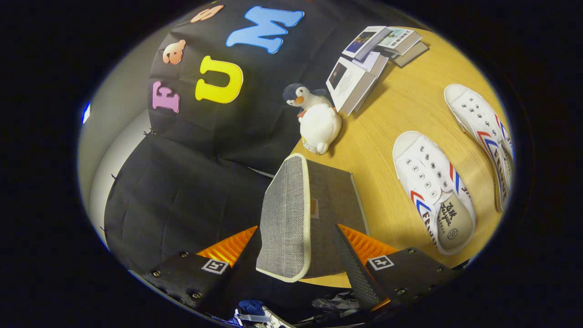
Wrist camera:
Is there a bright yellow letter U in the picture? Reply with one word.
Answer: Yes
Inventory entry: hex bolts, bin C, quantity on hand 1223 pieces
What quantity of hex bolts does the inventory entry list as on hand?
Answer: The entry lists 1223 pieces on hand.
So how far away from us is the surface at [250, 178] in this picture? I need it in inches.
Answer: 43.2 inches
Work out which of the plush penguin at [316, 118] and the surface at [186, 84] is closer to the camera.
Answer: the plush penguin at [316, 118]
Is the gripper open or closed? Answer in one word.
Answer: Open
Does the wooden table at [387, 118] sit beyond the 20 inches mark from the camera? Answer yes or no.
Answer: no
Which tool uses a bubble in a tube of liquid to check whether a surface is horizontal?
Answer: A spirit level
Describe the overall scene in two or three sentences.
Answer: A fisheye view shows a light wooden surface holding a pair of white sneakers, a penguin figure, some boxes and a grey fabric-covered object. Colourful letters stand out against a dark fabric backdrop, and two gripper fingers with orange parts reach in from the bottom.
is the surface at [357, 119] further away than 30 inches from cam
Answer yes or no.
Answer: no
